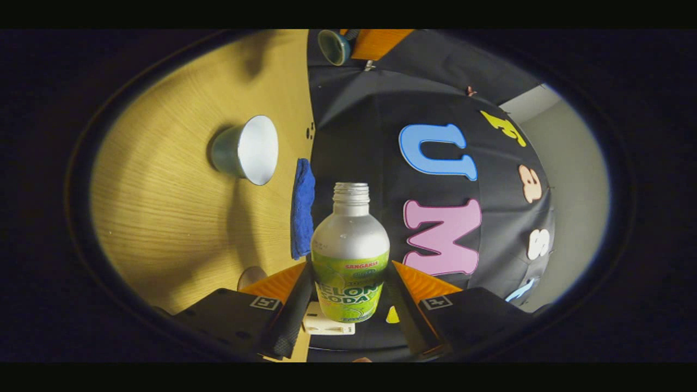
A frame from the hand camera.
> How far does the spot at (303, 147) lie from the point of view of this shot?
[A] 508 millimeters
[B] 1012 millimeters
[A]
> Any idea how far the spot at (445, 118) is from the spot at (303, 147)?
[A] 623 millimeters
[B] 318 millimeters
[A]
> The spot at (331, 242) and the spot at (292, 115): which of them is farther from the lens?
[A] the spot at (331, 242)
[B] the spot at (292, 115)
[B]
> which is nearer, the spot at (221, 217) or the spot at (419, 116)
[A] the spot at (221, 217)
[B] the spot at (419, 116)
[A]
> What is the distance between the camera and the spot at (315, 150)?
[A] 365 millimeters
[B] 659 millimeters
[B]
